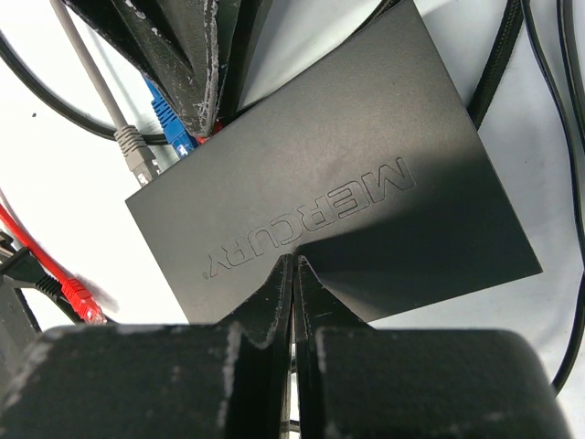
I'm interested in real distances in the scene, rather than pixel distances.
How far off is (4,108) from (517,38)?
0.992 ft

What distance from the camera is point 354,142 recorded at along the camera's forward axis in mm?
136

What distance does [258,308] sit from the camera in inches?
3.52

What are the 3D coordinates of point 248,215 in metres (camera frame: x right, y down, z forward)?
(-0.022, -0.003, 0.163)

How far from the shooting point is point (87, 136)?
220 mm

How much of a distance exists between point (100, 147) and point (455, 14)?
0.666 feet

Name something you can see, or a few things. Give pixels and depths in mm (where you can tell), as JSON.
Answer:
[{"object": "grey plug", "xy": [136, 157], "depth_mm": 195}, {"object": "blue plug", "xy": [169, 114]}, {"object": "loose red plug", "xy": [78, 296], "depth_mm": 248}]

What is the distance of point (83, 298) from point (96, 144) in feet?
0.36

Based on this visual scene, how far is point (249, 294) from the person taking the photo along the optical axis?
0.17 meters

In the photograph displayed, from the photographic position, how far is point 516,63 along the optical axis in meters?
0.13

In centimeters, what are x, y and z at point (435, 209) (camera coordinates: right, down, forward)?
(5.1, -0.5, 13.1)

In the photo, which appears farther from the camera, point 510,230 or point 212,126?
point 212,126

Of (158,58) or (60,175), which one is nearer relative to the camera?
(158,58)

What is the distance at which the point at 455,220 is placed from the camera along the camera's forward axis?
129 millimetres

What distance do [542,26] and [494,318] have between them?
0.386 ft

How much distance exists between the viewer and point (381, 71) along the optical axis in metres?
0.12

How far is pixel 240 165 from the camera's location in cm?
15.8

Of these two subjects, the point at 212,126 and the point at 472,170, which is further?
the point at 212,126
